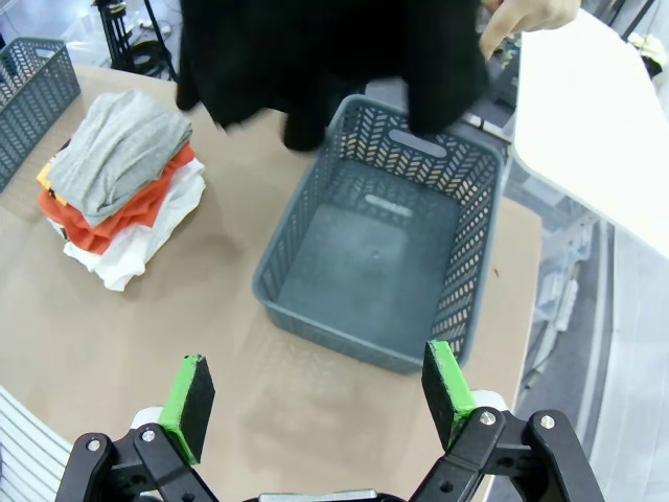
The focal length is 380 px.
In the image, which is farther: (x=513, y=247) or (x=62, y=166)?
(x=513, y=247)

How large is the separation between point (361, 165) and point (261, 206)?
6.47 inches

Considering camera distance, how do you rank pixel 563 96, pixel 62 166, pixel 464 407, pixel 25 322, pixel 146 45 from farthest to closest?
pixel 146 45
pixel 563 96
pixel 25 322
pixel 62 166
pixel 464 407

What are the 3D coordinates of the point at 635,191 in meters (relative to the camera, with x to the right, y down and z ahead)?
(0.690, -0.158, 0.666)

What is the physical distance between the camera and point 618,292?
4.868 feet

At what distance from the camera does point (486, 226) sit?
0.419 m

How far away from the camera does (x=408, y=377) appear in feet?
1.499

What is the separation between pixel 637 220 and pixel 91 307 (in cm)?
101.4

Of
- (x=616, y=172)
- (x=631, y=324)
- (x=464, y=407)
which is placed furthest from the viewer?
(x=631, y=324)

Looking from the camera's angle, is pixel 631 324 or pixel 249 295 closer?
pixel 249 295

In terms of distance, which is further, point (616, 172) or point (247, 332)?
point (616, 172)

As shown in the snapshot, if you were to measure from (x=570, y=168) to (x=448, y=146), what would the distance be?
367mm

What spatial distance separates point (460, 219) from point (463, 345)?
23.6cm

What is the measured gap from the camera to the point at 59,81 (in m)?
0.512

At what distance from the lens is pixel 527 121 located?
684mm

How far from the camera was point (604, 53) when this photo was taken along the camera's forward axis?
3.065 feet

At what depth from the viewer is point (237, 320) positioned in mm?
462

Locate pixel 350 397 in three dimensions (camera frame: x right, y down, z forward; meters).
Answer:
(0.020, 0.166, 0.441)

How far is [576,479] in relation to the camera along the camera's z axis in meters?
0.065

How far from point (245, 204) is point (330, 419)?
1.024 ft

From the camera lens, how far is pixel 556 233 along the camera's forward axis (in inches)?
60.02

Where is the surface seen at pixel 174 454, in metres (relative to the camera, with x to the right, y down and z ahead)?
(-0.040, 0.048, 0.080)

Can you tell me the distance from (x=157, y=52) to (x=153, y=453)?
2365 mm
